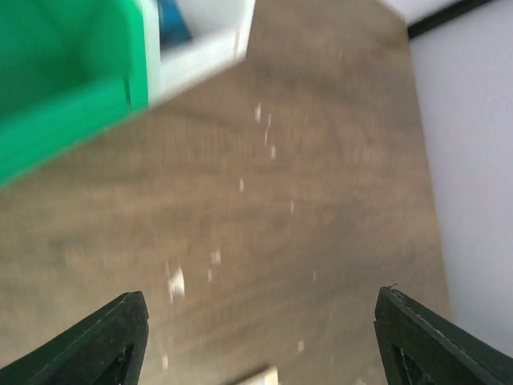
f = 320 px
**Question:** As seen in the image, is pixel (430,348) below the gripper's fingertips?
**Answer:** yes

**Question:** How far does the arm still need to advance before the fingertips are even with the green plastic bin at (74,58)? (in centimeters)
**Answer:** 16.7

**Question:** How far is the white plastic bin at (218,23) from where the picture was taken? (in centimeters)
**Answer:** 28.1

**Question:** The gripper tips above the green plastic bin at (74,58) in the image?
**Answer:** no

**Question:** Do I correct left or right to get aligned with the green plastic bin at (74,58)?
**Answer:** left

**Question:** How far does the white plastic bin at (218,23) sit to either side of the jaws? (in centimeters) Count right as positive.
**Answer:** -3.8

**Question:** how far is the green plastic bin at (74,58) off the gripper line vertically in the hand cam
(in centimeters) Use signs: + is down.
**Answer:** -6.7

